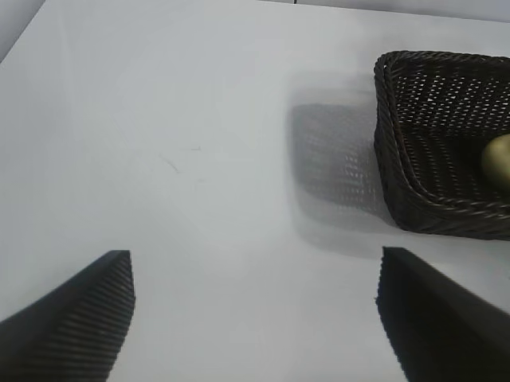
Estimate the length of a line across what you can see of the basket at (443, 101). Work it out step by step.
Actual size ≈ 18.6 cm
Edges: (442, 52), (442, 233)
Size in pixels = 233 − 52 = 181 px
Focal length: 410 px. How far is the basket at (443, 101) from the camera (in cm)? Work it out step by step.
Depth = focal length × actual size ÷ size in pixels = 410 × 18.6 ÷ 181 = 42.1 cm
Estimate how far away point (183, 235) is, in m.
0.39
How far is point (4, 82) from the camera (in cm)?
50.0
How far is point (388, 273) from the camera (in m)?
0.12
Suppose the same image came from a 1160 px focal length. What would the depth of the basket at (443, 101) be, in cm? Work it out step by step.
Depth = focal length × actual size ÷ size in pixels = 1160 × 18.6 ÷ 181 = 119.2 cm
